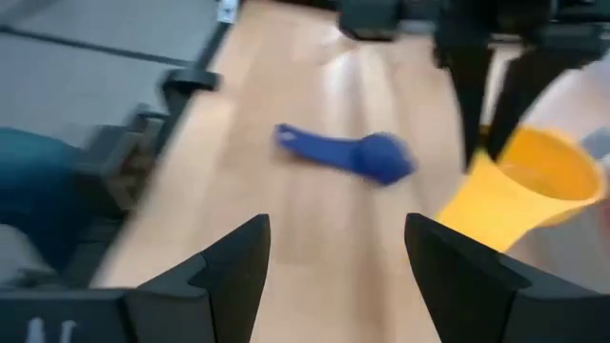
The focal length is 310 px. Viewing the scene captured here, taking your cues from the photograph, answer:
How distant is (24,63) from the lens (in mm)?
1542

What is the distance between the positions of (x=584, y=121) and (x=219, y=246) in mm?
519

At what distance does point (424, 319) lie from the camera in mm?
203

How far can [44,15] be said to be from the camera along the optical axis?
1.876 m

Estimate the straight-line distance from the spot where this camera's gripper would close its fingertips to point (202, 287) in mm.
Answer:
59

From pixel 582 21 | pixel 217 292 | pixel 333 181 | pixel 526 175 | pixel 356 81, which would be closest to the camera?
pixel 217 292

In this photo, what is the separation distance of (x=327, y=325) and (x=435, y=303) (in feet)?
0.405

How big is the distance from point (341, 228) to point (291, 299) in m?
0.068

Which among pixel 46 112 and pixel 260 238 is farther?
pixel 46 112

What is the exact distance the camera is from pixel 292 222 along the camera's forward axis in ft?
0.779

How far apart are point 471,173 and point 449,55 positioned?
6.6 cm

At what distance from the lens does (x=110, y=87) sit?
1515mm

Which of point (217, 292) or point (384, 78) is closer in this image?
point (217, 292)

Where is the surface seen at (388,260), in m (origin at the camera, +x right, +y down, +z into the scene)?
(0.060, 0.064, 0.228)

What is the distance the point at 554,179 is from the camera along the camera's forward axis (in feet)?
0.618

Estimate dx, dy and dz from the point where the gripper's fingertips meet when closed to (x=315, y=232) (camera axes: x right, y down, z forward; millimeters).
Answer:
(-5, 26, 125)

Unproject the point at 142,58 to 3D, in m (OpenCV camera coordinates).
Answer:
(-0.925, -0.647, 1.719)

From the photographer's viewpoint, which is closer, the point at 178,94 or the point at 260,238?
the point at 260,238

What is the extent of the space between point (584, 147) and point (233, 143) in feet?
0.966

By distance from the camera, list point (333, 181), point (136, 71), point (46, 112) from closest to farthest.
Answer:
point (333, 181), point (46, 112), point (136, 71)

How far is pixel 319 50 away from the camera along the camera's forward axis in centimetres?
42.7

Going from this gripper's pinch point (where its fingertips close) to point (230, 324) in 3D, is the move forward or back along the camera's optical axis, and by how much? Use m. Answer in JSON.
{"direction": "back", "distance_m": 0.041}

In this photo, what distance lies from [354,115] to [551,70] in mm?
203

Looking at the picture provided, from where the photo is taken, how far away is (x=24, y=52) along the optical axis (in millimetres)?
1595

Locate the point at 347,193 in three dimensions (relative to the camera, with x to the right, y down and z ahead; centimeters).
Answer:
(3.4, 1.7, 26.4)

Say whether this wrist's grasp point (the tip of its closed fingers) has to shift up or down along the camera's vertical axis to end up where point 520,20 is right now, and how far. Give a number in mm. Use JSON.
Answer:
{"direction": "up", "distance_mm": 92}

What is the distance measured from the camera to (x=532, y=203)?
152 millimetres
